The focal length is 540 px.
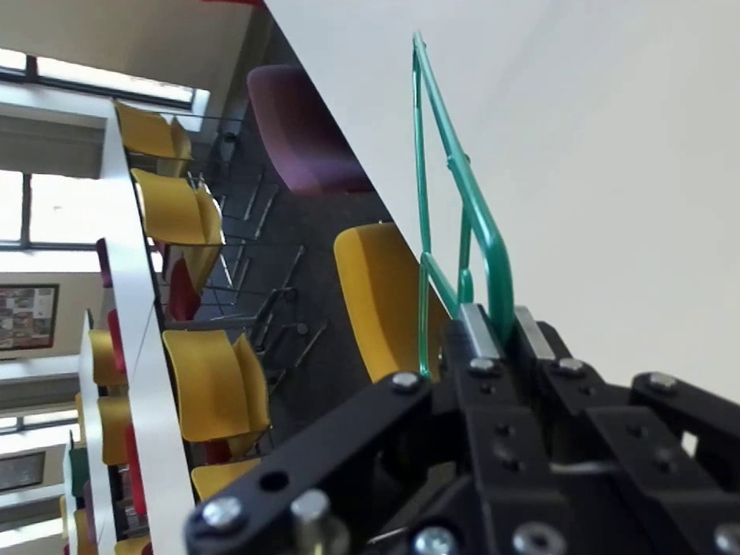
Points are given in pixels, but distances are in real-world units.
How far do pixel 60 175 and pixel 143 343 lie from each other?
170.2 cm

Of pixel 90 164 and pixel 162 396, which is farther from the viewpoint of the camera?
pixel 90 164

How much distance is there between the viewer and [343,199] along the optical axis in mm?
2474

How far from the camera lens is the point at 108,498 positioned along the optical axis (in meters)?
3.488

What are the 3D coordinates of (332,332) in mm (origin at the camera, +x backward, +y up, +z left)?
(-2554, -261, 175)

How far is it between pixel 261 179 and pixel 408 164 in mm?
2498

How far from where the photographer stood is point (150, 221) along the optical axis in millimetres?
2368

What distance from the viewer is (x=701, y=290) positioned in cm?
50.3

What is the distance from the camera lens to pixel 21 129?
129.16 inches

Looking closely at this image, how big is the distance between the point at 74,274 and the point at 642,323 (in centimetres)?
475.4

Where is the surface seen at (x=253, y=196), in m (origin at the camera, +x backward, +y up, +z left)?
(-3.316, 0.495, 0.707)

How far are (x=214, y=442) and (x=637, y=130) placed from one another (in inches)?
77.04

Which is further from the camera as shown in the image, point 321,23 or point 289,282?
point 289,282

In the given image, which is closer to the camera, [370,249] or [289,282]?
[370,249]

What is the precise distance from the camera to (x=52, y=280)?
14.513 feet

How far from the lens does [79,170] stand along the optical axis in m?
3.561

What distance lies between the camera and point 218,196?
377.0cm
